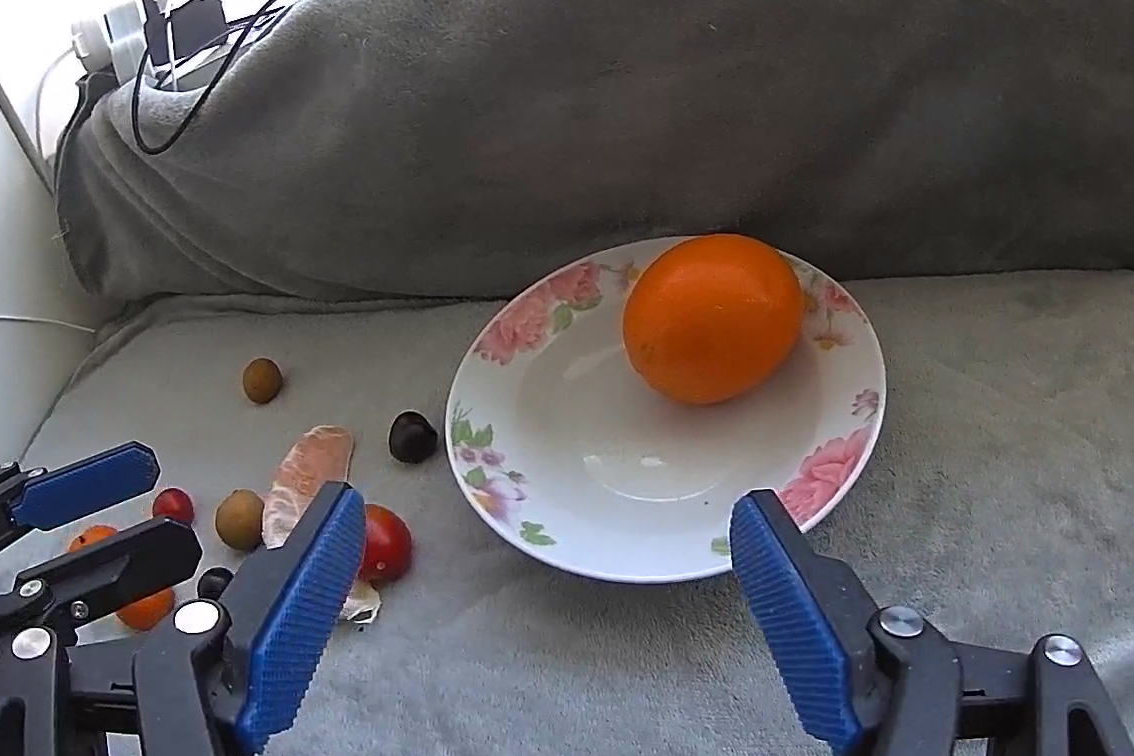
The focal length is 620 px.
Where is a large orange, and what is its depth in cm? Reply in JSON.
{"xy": [712, 330], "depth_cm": 22.1}
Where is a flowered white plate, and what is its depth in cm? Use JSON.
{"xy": [539, 425], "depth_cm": 26.5}
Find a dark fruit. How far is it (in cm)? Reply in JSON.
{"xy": [411, 436], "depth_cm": 27.7}
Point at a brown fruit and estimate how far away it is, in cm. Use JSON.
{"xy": [260, 382], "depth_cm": 34.6}
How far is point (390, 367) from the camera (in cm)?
34.2
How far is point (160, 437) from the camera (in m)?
0.359
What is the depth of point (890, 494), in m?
0.200
